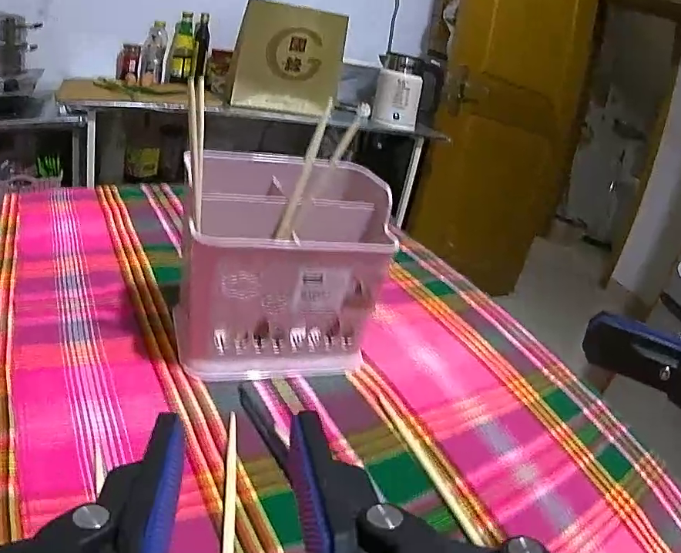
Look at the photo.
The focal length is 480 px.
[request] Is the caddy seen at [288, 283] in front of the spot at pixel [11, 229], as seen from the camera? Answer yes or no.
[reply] Yes.
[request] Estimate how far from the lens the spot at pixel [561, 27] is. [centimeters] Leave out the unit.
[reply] 162.5
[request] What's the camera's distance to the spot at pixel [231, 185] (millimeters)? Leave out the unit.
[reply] 357
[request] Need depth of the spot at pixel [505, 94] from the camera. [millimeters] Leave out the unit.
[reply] 1663
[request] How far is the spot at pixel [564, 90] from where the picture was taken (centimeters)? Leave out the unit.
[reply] 181.4
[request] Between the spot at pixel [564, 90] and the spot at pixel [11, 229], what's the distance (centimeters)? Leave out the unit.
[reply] 209.3
